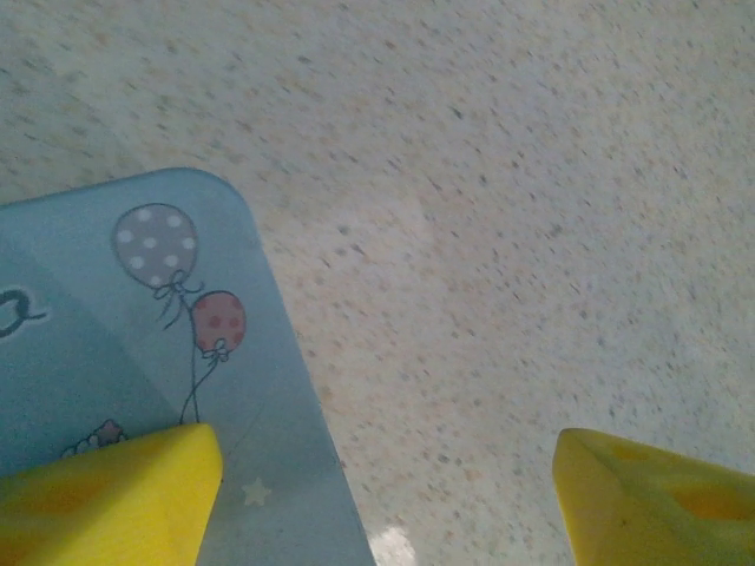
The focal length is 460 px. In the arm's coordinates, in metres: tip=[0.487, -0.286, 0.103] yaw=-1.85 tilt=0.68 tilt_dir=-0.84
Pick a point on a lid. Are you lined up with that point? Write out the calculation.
Lid: pixel (118, 342)
Where the gripper would land if lowered vertically: (293, 391)
Error right in the picture ~ -0.049 m
Error up in the picture ~ 0.022 m
Picture right, in the arm's axes = (cos(yaw), sin(yaw)) = (cos(-1.85), sin(-1.85)) = (-0.276, -0.961)
Picture up, in the arm's axes = (-sin(yaw), cos(yaw)) = (0.961, -0.276)
Move = error right * picture right + error up * picture up = -0.049 * (-0.276, -0.961) + 0.022 * (0.961, -0.276) = (0.035, 0.041) m
Goal = tip + move = (0.487, -0.286) + (0.035, 0.041) = (0.522, -0.245) m
Distance to move = sqrt(0.035**2 + 0.041**2) = 0.054 m
Lined up (within 0.02 m)? 0.054 >= 0.02, so no
